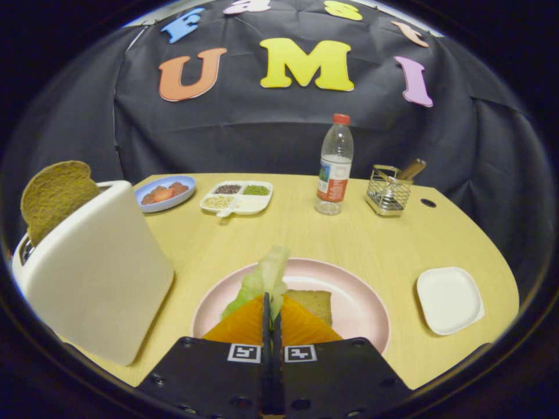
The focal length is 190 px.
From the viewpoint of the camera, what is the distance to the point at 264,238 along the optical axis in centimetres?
32.2

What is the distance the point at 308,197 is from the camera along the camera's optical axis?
48.5cm

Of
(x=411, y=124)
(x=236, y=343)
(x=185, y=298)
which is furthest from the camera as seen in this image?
(x=411, y=124)

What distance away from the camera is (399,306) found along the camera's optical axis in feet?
0.566

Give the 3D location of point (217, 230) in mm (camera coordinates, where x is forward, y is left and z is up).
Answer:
(339, 117, -46)

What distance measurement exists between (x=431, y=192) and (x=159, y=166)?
116.2 cm

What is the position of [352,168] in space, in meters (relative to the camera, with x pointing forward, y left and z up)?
(0.710, -0.298, 0.193)

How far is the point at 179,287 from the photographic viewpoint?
8.16 inches

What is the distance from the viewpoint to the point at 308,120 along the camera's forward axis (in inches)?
24.40

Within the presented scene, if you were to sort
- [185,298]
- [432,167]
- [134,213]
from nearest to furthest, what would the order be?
[134,213] → [185,298] → [432,167]

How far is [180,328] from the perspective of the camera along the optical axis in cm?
14.7

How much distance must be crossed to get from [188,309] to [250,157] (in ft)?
2.098

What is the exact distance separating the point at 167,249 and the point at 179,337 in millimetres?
183

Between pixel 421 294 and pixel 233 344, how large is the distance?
0.251 m

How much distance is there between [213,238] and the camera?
12.43 inches

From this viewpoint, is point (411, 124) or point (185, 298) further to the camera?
point (411, 124)

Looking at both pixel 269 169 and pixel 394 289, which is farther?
pixel 269 169

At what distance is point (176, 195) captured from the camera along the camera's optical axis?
43.3 centimetres

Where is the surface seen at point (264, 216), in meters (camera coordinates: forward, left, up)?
(0.391, 0.032, -0.017)

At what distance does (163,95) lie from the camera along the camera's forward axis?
528 mm

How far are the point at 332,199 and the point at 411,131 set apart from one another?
0.619 metres

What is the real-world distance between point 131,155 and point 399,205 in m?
1.058

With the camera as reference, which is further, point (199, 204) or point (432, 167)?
point (432, 167)
